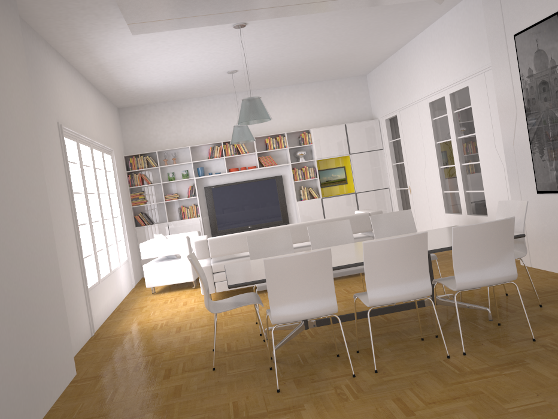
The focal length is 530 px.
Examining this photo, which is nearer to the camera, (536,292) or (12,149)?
(12,149)

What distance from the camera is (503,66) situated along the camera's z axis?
20.3 feet

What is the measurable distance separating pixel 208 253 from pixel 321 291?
3.57 meters

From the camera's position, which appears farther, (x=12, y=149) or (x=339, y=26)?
(x=339, y=26)

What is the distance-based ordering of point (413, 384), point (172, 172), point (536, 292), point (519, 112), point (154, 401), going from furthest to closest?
point (172, 172), point (519, 112), point (536, 292), point (154, 401), point (413, 384)

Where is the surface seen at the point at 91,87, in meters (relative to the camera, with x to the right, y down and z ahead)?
(-3.01, -1.97, 8.46)

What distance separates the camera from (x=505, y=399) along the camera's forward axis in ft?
10.1

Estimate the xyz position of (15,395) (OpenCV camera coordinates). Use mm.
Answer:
(-1710, 1206, 3464)

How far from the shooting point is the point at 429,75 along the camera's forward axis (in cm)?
851

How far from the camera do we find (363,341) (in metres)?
4.51

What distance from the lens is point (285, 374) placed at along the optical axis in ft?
13.2

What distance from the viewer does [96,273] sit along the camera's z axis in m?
6.97

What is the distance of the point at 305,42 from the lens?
805 cm

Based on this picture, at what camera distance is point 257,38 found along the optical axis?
742 centimetres

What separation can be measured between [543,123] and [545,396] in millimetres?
3484

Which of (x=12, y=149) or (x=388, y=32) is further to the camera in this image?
(x=388, y=32)

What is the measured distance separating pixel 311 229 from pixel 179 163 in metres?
5.68

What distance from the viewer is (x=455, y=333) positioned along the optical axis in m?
4.36

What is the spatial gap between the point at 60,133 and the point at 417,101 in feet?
19.1

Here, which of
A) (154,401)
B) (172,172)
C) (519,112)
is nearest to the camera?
(154,401)

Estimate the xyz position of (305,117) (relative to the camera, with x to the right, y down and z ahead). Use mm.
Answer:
(562, -1981, 11433)

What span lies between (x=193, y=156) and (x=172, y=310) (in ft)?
15.7

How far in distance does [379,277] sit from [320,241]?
194cm
